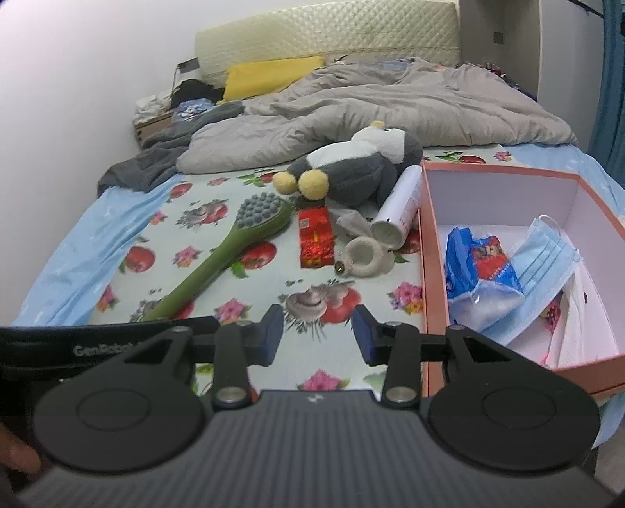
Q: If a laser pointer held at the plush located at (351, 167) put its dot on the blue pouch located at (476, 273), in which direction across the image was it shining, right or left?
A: right
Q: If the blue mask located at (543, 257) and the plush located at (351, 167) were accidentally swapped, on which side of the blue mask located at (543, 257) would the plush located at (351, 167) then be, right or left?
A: right
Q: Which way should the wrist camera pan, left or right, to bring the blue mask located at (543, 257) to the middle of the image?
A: right
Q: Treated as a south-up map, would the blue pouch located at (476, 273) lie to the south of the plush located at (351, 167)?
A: no
